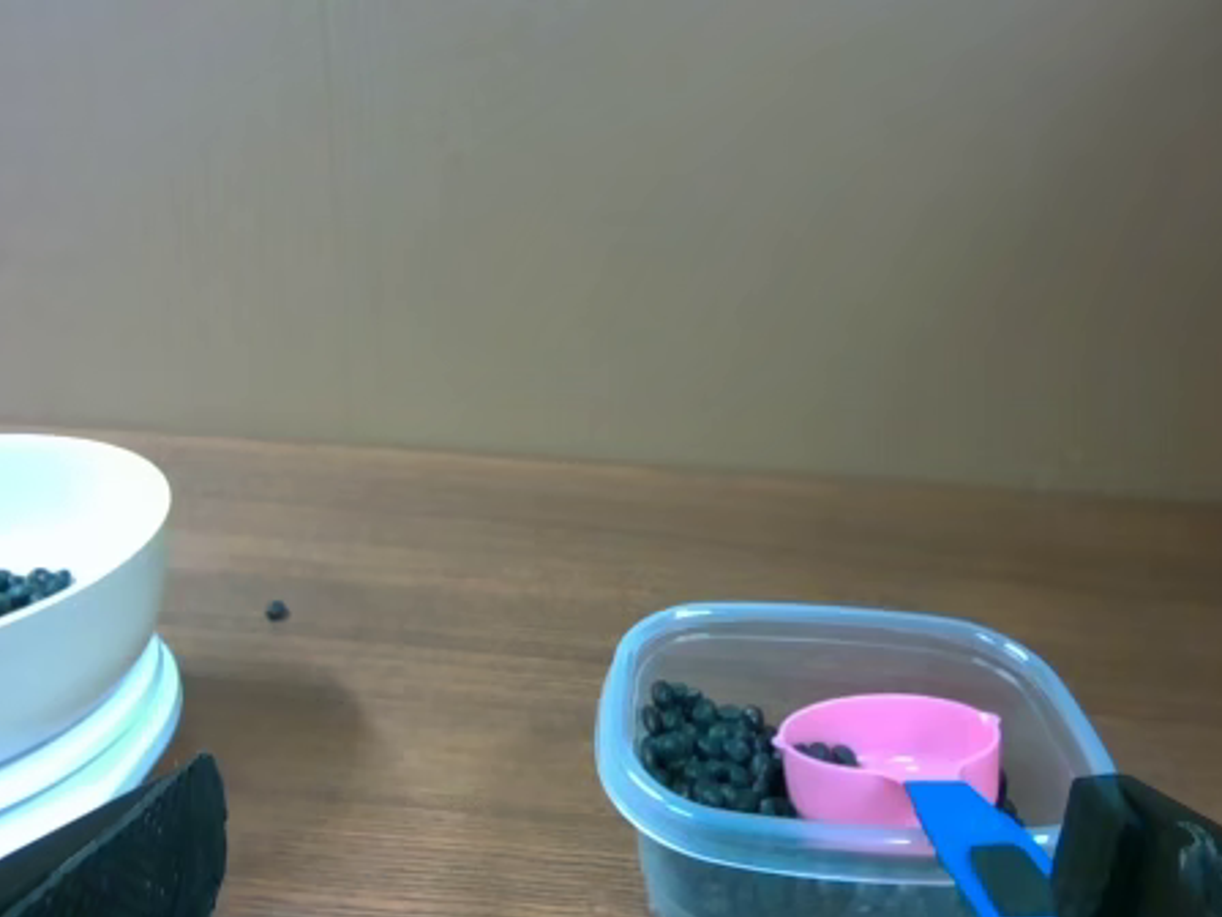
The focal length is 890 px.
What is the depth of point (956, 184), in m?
0.556
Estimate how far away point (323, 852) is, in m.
0.314
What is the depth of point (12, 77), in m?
0.541
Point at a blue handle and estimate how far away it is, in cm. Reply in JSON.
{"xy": [966, 828], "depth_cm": 23.2}
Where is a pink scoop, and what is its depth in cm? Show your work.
Location: (923, 738)
Edge pixels: (784, 760), (996, 760)
Size in pixels = 996 − 784 = 212 px
Real size ≈ 7.2 cm
Distance = focal length × real size ÷ size in pixels = 890 × 7.2 ÷ 212 = 30.2 cm
